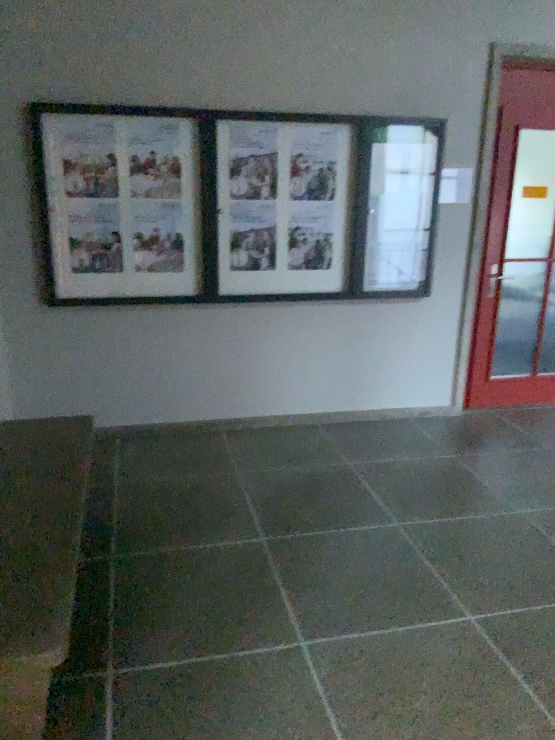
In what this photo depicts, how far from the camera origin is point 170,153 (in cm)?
363

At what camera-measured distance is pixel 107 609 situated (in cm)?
237

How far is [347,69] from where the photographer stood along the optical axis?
3736 millimetres

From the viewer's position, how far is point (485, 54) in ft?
12.8

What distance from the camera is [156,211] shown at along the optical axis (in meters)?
3.71

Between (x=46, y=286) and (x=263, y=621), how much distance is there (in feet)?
7.73

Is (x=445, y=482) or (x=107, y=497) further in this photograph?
(x=445, y=482)

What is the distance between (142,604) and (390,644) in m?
0.96

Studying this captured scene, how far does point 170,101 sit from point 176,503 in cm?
226

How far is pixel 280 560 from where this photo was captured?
2.73m

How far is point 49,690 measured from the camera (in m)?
1.92

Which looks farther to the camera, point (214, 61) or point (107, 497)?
point (214, 61)

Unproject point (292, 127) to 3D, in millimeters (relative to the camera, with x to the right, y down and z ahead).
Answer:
(95, -1424, 3756)

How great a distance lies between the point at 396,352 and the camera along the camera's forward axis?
4.35m

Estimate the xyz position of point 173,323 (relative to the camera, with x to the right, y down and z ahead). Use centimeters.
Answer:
(-65, -24, 394)

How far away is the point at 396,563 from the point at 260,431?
161 cm

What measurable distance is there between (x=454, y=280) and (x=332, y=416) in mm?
1264

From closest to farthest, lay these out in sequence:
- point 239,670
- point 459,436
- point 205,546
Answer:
1. point 239,670
2. point 205,546
3. point 459,436

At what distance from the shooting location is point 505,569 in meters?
2.69

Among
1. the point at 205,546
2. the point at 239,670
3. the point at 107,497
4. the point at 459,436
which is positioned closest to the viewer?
the point at 239,670

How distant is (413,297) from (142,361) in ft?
6.17

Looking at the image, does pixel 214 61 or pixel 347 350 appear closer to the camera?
pixel 214 61

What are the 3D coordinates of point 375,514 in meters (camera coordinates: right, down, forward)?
(0.50, 0.77, 3.13)
